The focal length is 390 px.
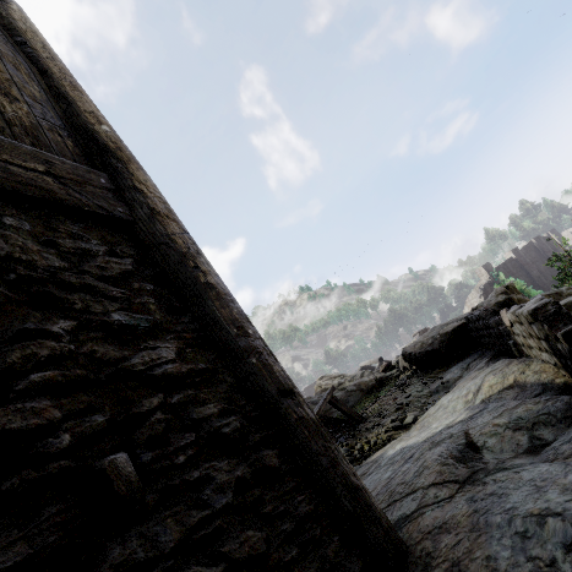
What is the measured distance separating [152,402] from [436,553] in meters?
1.66

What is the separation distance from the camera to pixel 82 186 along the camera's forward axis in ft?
7.58

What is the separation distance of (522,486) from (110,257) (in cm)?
258

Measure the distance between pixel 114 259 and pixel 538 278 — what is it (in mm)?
51926

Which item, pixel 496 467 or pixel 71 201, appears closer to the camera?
pixel 71 201

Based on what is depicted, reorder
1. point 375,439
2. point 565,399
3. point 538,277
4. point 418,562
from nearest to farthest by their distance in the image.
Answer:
point 418,562
point 565,399
point 375,439
point 538,277

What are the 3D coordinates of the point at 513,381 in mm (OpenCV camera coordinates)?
(2605, 1101, 4439)

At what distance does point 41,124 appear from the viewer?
2.49 m

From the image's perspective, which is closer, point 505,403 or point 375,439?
point 505,403

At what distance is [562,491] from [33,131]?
3.48 m

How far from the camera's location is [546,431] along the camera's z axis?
2.77 m

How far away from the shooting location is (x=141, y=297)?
2.12 metres

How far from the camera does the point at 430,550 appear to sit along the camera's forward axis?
2065 millimetres

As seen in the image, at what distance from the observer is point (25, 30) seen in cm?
307

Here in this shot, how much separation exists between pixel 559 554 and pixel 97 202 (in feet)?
9.18

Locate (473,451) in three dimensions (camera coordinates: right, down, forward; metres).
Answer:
(1.44, 1.28, 2.99)

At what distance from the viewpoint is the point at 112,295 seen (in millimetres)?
1958

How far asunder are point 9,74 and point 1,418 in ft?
7.88

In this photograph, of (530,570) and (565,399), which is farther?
(565,399)

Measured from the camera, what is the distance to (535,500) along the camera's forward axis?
6.23ft

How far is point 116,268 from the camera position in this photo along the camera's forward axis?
2141mm

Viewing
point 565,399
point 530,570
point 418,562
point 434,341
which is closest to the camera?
point 530,570

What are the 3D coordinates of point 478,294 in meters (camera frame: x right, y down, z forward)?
(20.89, 1.00, 42.44)
